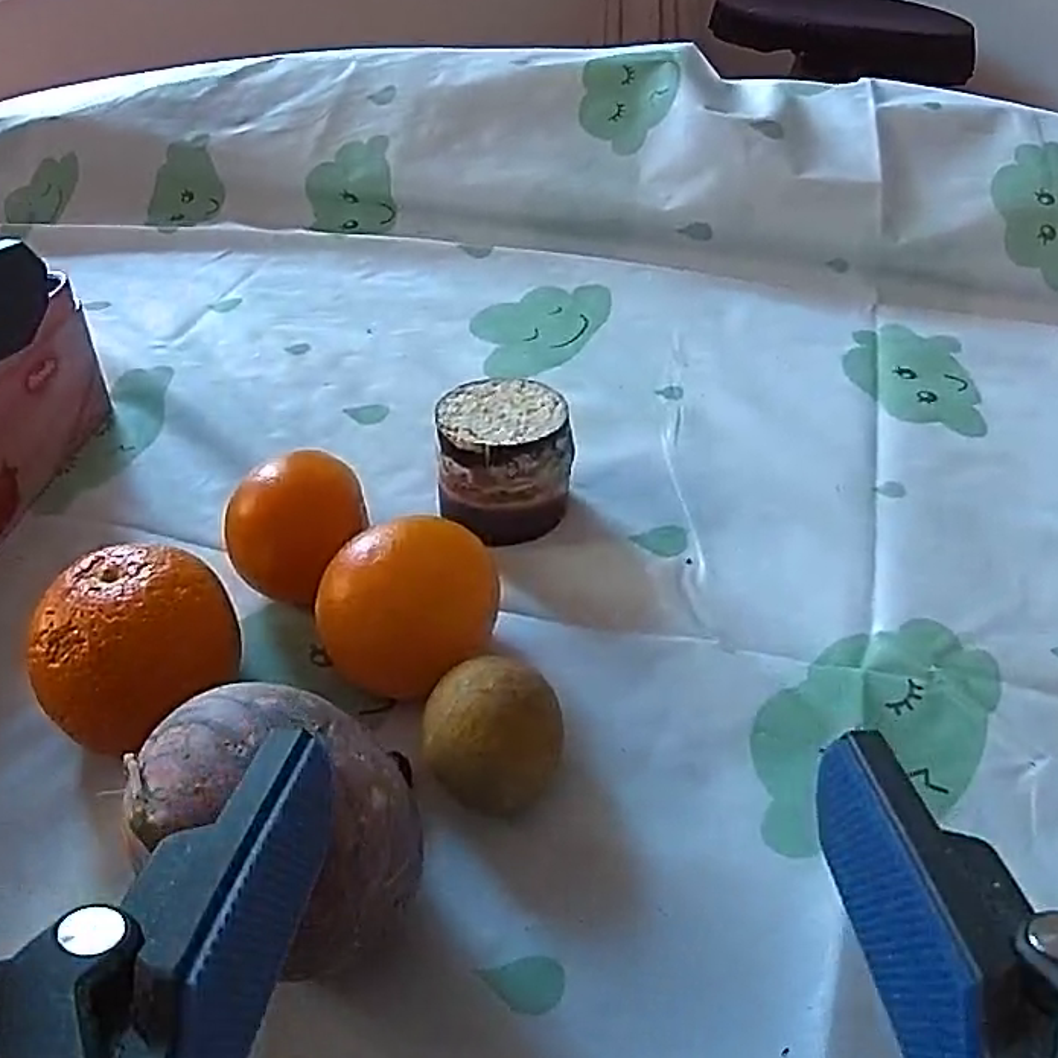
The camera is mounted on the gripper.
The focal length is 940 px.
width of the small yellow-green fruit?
2.7 centimeters or so.
